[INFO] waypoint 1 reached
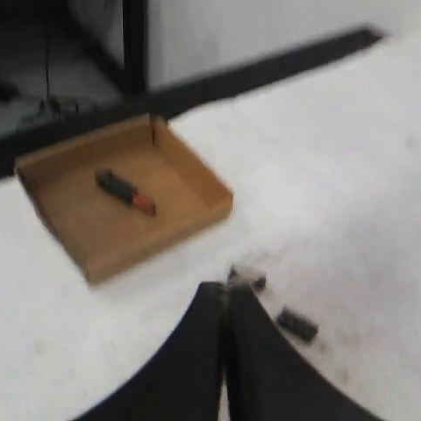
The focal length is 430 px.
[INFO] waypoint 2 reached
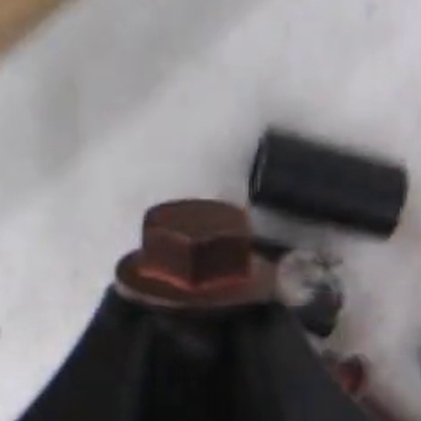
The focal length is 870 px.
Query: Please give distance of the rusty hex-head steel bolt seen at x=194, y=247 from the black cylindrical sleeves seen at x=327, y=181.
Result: 4.9 inches
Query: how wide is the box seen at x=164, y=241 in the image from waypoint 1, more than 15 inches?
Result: no
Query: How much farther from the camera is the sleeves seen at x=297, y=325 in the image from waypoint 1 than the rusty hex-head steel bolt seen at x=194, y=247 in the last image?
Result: 10.5 inches
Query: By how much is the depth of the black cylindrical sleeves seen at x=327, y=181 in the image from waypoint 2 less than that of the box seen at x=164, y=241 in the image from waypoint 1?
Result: 6.8 inches
